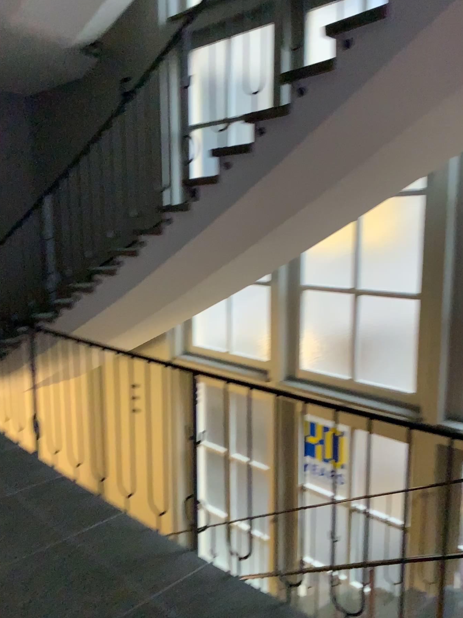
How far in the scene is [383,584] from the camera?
2.95 metres

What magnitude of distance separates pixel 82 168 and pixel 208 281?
1334 millimetres

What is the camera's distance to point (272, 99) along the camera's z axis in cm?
293

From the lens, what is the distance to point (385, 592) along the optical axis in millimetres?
2957

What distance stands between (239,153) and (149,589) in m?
2.34

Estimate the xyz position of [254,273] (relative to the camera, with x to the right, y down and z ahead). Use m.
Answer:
(0.19, -0.29, 4.52)

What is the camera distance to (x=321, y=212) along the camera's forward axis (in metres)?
3.58

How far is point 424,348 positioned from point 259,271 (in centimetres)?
149

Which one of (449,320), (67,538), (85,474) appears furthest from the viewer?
(449,320)

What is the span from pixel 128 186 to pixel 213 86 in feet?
3.42

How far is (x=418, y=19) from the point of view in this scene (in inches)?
90.5

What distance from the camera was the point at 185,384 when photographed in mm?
2598

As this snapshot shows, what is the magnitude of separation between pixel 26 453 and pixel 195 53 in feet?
9.67

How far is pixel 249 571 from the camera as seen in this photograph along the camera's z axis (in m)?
2.51

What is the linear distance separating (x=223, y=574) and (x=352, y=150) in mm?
2254

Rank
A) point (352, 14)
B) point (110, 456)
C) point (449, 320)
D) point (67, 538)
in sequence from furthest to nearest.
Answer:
point (449, 320) → point (110, 456) → point (67, 538) → point (352, 14)

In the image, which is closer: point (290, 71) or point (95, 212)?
point (290, 71)

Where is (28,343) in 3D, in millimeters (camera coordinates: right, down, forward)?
(-1409, 237, 3802)

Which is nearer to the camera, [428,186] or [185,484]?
[185,484]

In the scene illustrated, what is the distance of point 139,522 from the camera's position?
2.96 metres

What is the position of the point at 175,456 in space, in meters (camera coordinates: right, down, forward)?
(-0.27, 0.71, 2.66)

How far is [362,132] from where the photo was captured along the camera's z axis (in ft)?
9.35

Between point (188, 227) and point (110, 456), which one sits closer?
point (110, 456)
